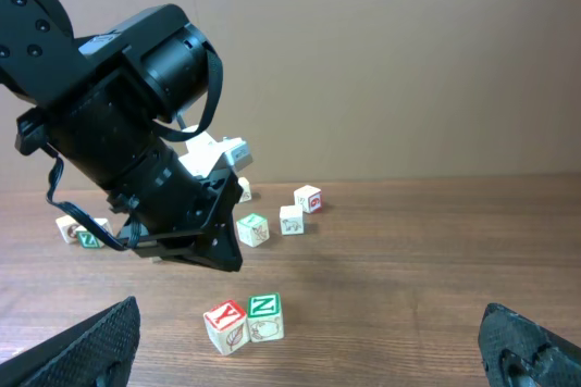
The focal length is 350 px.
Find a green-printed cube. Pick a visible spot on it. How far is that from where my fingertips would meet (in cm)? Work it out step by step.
Where the fingertips would meet: pixel (309, 320), depth ≈ 9.5 cm
Green-printed cube: pixel (266, 321), depth ≈ 31.8 cm
Ahead = object depth − fingertip depth = 31.8 − 9.5 = 22.3 cm
Right of the fingertips ≈ -3.9 cm
Down from the fingertips ≈ 8.3 cm
Total distance = √(ahead² + right² + down²) = √(22.3² + (-3.9)² + 8.3²) = 24.1 cm
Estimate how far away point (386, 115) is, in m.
0.592
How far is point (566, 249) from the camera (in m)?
0.414
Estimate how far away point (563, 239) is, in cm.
43.0
